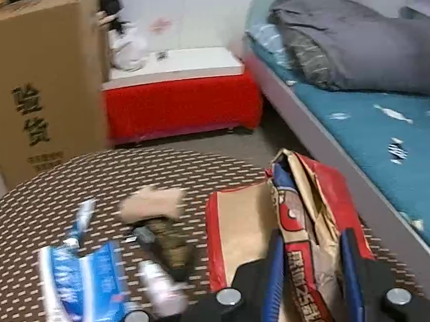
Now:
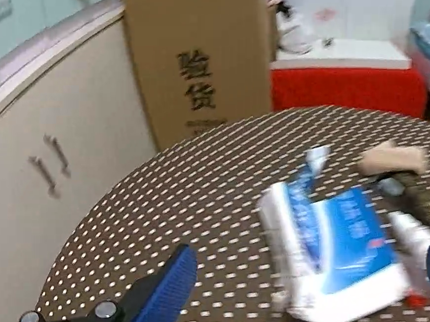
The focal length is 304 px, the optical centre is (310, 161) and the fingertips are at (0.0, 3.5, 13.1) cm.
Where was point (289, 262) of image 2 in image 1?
[49, 321]
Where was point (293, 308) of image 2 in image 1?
out of view
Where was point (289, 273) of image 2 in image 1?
out of view
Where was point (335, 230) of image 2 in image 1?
[95, 284]
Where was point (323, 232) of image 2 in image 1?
[86, 287]
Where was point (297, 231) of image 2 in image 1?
[57, 291]
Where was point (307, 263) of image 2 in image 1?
[65, 320]
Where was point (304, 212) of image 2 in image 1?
[65, 272]
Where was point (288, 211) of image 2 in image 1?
[49, 273]
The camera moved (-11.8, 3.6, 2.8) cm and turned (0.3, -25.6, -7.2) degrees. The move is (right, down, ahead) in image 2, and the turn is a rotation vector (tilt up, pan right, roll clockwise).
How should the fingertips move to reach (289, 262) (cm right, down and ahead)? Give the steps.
Same point in image 1: (49, 321)
Lens distortion: too large to triangulate
Depth by eye ~ 20.0 cm
Right of the camera ~ -1.4 cm
Down from the camera ~ 6.9 cm
From the fingertips = (right, down, depth) - fingertips = (-1.4, 6.9, 20.0) - (0.0, 3.5, 13.1) = (-1.4, 3.4, 6.9) cm
Between the fingers? no
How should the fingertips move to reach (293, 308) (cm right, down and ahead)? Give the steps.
Same point in image 1: out of view, so can't triangulate
Depth by eye ~ 18.5 cm
Right of the camera ~ -1.1 cm
Down from the camera ~ 9.8 cm
From the fingertips = (right, down, depth) - fingertips = (-1.1, 9.8, 18.5) - (0.0, 3.5, 13.1) = (-1.1, 6.3, 5.4) cm
Between the fingers? no
